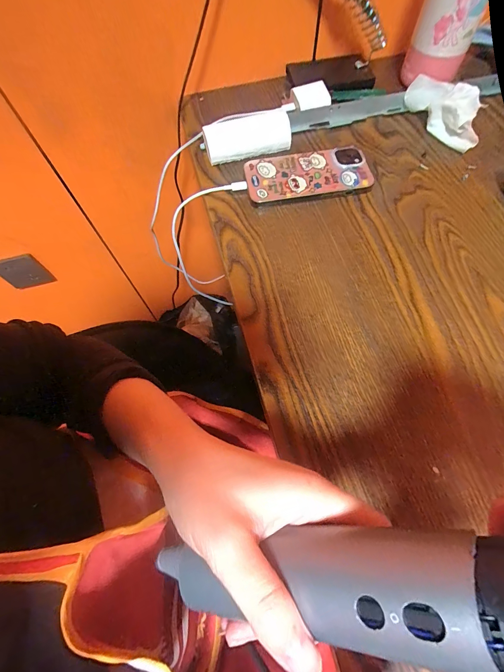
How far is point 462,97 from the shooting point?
0.36 metres

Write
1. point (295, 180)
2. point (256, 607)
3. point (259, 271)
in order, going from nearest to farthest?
point (256, 607) < point (259, 271) < point (295, 180)

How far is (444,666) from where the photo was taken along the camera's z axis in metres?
0.10

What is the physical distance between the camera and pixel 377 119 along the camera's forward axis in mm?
392

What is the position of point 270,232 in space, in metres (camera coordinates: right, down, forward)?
(0.020, -0.113, 0.330)

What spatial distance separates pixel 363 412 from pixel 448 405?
7.1cm

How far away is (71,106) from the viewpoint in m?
0.38

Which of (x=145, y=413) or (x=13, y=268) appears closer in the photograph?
(x=145, y=413)

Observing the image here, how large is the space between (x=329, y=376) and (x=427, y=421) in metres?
0.08

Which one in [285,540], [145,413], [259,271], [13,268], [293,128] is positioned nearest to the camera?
[285,540]

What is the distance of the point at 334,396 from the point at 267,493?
0.450 feet

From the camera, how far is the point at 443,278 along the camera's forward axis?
0.30 m

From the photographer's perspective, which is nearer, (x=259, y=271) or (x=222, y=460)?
(x=222, y=460)

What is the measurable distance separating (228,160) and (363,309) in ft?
0.80

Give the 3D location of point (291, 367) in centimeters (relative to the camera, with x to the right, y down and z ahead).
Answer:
(3.5, 2.8, 26.9)

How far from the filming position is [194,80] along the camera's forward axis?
38.9cm

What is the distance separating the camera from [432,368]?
0.865 feet

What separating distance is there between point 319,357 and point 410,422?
9.0cm

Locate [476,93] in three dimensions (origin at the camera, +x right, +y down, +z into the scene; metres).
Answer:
(0.268, -0.290, 0.362)

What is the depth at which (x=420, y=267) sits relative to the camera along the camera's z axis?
11.96 inches

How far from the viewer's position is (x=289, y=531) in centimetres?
13.5

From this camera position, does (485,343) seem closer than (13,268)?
Yes

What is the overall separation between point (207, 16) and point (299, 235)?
258mm
